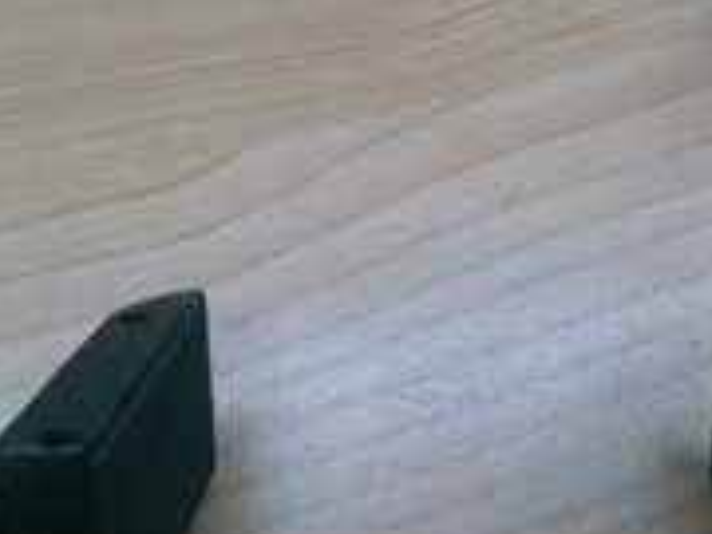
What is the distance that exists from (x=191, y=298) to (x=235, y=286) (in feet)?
0.09

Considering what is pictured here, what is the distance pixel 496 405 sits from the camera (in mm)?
113

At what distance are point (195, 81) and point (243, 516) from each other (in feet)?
0.24

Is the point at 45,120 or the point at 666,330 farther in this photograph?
the point at 45,120

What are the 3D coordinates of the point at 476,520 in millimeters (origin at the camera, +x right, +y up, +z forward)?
(15, -31, 105)

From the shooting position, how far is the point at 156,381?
7.9cm

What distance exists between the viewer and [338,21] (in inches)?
5.90

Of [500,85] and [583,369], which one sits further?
[500,85]

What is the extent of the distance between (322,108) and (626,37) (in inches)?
2.13

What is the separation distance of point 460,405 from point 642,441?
2.4cm

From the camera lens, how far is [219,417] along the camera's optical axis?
113mm

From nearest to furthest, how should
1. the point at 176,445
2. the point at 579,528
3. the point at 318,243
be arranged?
the point at 176,445, the point at 579,528, the point at 318,243

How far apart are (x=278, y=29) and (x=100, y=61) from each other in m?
0.03

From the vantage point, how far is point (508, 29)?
0.488ft

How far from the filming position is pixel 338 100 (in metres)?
0.14

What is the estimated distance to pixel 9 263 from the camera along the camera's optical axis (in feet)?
0.41

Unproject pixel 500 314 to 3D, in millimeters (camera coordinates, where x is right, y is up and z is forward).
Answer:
(20, -7, 120)

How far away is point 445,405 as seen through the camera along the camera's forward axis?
113 millimetres

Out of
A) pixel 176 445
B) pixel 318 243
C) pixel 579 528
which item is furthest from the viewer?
pixel 318 243

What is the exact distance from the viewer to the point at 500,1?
0.15 meters

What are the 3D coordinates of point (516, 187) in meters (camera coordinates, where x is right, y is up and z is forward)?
(0.025, 0.012, 0.131)

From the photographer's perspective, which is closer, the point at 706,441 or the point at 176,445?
the point at 176,445

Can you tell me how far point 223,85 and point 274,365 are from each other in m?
0.05
